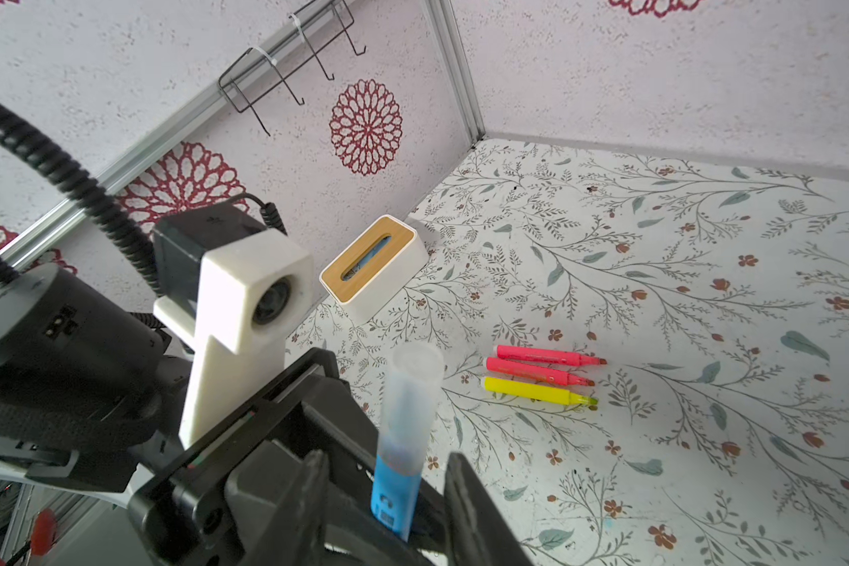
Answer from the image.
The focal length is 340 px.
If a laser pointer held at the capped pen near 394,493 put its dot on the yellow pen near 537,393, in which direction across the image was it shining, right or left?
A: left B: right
B

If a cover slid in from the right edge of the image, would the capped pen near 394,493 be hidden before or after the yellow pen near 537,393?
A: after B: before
A

